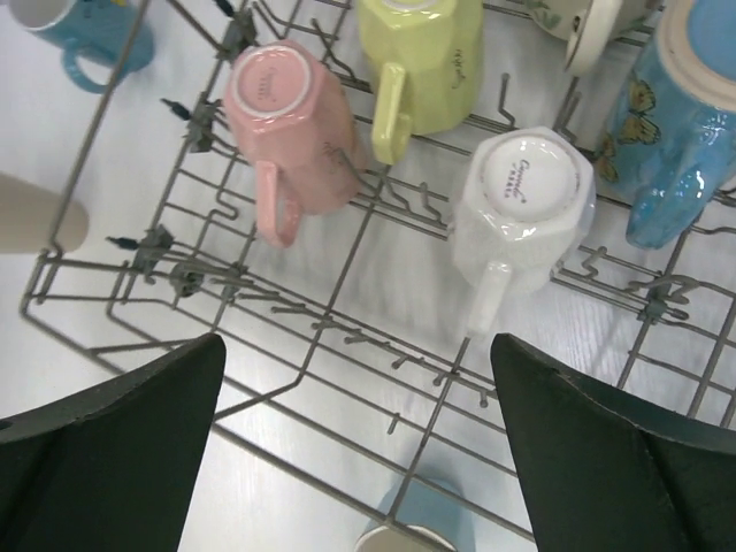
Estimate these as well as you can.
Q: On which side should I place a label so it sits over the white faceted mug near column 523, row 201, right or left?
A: right
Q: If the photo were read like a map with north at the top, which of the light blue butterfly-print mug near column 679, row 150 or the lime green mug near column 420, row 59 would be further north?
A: the lime green mug
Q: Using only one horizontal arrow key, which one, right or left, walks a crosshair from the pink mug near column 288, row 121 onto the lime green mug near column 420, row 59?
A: right
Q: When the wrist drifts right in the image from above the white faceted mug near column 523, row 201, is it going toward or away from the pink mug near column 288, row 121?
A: away from
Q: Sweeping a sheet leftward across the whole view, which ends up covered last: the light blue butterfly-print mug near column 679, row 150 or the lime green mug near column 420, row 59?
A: the lime green mug
